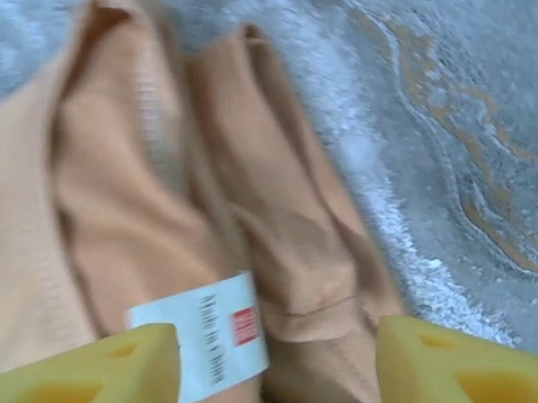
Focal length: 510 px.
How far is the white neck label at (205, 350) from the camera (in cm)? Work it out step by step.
Real size ≈ 2.5 cm
Endpoints: (187, 292), (219, 392)
Size in pixels = sqrt((219 - 187)^2 + (392 - 292)^2) = 105 px
Distance from the camera = focal length * real size / size in pixels = 510 * 2.5 / 105 = 12.1 cm
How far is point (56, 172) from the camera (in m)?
0.14
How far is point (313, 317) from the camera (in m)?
0.14
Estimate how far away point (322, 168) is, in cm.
15.5
